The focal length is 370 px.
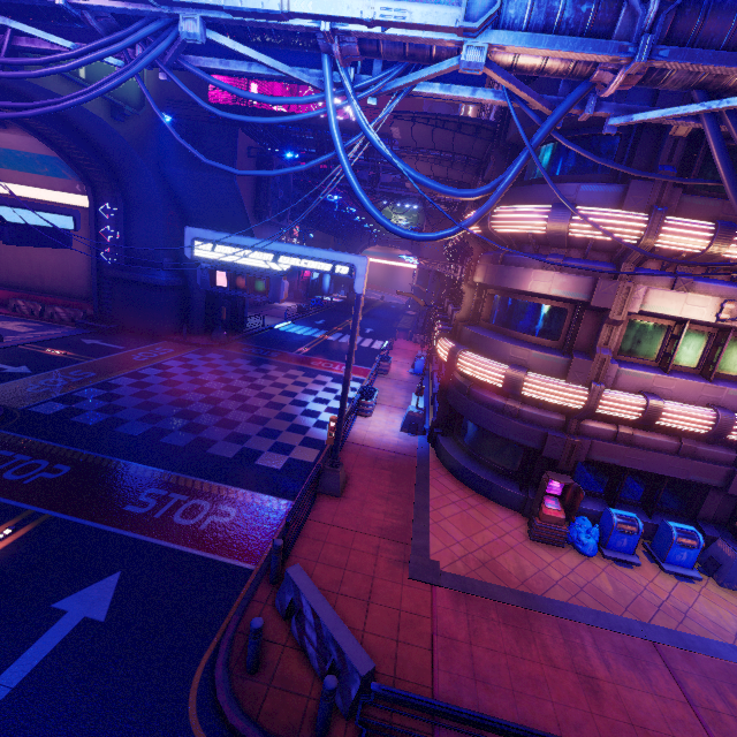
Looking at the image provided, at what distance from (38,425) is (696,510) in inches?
885

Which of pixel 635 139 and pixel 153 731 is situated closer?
pixel 153 731

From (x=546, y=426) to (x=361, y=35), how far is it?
36.3 ft

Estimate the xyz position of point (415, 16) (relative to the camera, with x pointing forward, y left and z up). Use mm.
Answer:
(5359, -678, 5117)

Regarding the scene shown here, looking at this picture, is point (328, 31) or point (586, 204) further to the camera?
point (586, 204)

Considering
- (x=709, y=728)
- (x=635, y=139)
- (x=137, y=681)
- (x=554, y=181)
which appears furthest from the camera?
(x=554, y=181)

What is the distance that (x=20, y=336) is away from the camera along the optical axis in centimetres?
2138

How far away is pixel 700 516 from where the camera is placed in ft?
39.0

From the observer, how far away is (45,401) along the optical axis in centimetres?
1470

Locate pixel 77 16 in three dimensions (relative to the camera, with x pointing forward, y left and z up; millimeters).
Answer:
(7004, 5527, 6687)

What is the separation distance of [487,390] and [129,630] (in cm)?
1138

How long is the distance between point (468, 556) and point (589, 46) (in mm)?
10945

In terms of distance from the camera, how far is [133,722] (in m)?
5.68

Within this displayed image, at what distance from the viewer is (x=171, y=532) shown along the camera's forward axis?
935 cm

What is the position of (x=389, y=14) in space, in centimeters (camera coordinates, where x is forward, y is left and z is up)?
(540, -31, 519)

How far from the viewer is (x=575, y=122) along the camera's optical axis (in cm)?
1018

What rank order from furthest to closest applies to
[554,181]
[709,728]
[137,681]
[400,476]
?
1. [400,476]
2. [554,181]
3. [709,728]
4. [137,681]

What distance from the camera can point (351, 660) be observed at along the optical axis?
6.04 m

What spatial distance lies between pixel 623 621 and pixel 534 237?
1017cm

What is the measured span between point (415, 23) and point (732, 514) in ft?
52.5

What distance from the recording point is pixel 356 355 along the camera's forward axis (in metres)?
29.9

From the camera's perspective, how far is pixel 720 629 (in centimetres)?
896
